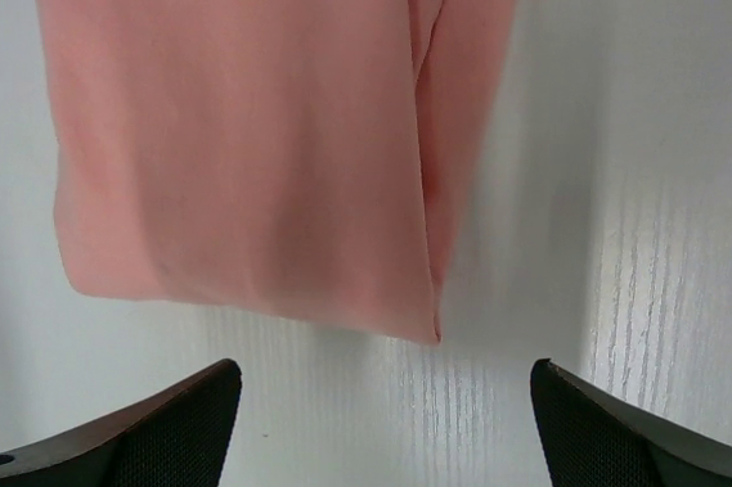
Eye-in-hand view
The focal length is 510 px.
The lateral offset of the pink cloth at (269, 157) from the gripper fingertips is 0.039 m to the left.
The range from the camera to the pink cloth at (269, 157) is 0.169 m.
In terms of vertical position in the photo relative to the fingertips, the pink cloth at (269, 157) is further up.
